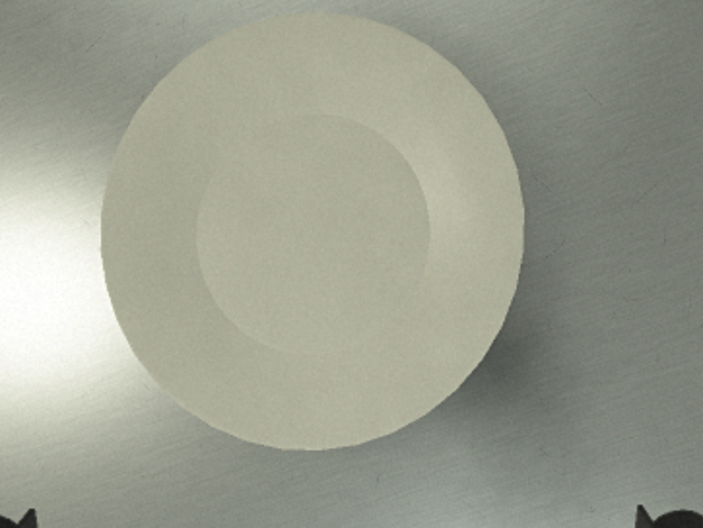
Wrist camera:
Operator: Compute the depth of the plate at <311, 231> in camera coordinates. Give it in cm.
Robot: 40.5
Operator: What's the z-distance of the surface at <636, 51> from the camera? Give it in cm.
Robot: 37.8
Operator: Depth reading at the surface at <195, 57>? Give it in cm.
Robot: 40.8
